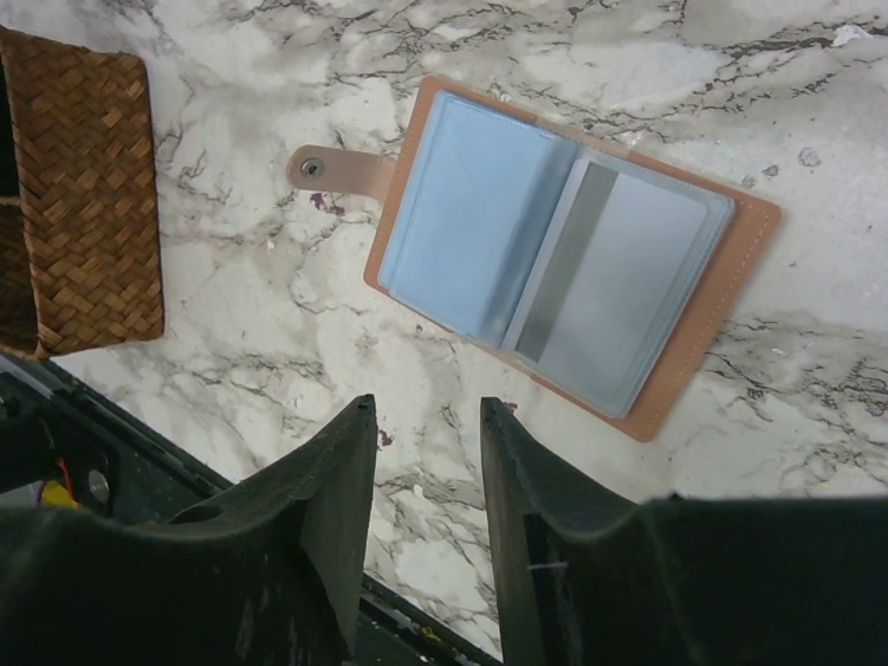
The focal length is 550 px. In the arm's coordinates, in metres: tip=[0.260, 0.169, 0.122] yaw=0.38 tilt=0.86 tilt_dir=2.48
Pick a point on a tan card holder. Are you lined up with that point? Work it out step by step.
Tan card holder: pixel (319, 169)
Going straight down, the gripper lands at: (553, 350)
Gap right in the picture: about -0.103 m
Gap up in the picture: about 0.081 m
Picture right, in the arm's axes = (cos(yaw), sin(yaw)) = (cos(0.38), sin(0.38)) = (0.929, 0.371)
Picture up, in the arm's axes = (-sin(yaw), cos(yaw)) = (-0.371, 0.929)
Move = gap right * picture right + gap up * picture up = -0.103 * (0.929, 0.371) + 0.081 * (-0.371, 0.929) = (-0.126, 0.037) m
New position = tip + move = (0.260, 0.169) + (-0.126, 0.037) = (0.134, 0.206) m
Distance to move = sqrt((-0.126)^2 + 0.037^2) = 0.131 m
Lined up (within 0.02 m)? 0.131 >= 0.02, so no
